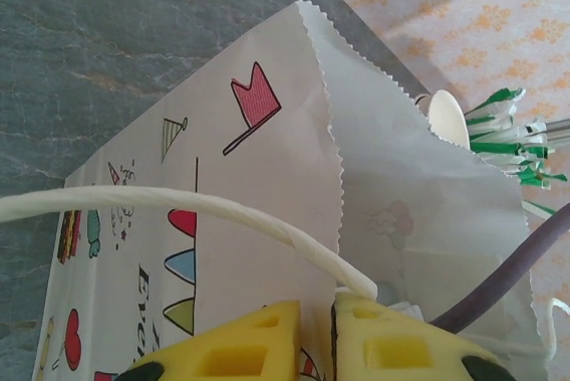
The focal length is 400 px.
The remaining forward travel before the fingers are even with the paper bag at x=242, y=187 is 41mm.
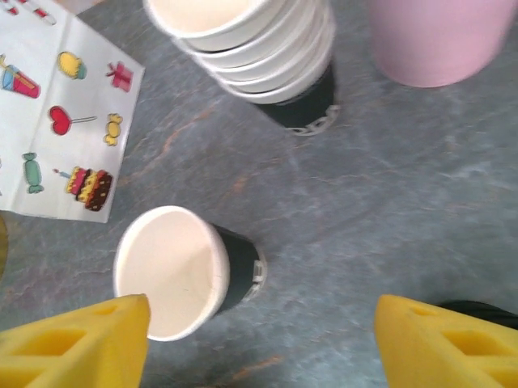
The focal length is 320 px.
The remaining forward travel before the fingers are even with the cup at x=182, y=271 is 121mm.
